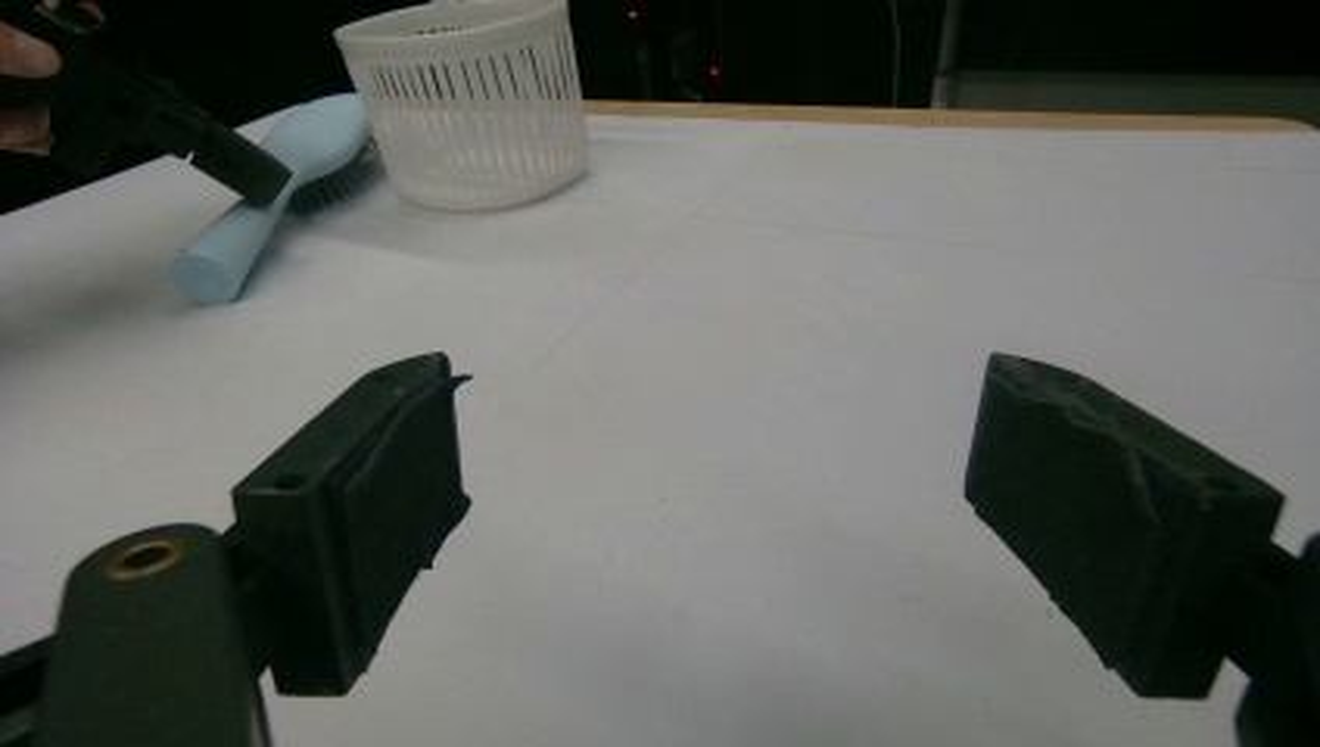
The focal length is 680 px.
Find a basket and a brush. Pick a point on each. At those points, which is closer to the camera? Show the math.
Basket: at (459, 66), depth ≈ 32.5 cm
Brush: at (319, 141), depth ≈ 40.8 cm
Depths: 32.5 < 40.8
Closer to the camera: basket
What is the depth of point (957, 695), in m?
0.141
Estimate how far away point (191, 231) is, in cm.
41.4
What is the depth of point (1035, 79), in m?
1.461
